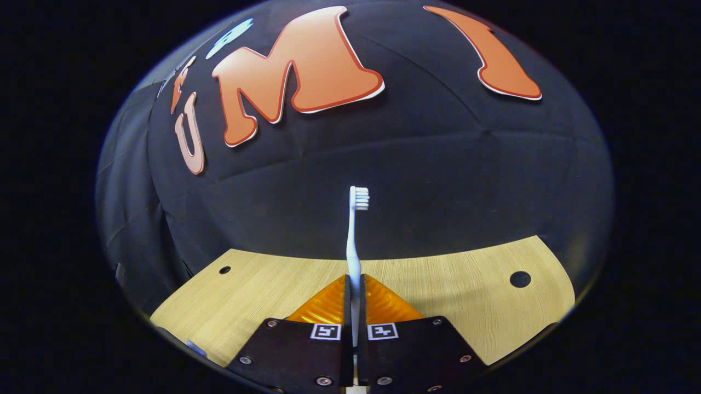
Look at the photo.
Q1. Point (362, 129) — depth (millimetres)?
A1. I'd estimate 257 mm.

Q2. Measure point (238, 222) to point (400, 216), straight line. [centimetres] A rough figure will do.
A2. ~52 cm

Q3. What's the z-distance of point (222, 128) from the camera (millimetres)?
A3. 323 mm or so.

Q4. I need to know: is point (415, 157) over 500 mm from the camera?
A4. nope

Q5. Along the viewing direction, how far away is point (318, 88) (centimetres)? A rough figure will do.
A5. The camera is 23 cm from point (318, 88).

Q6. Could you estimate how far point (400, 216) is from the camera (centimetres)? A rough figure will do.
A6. Roughly 33 cm.

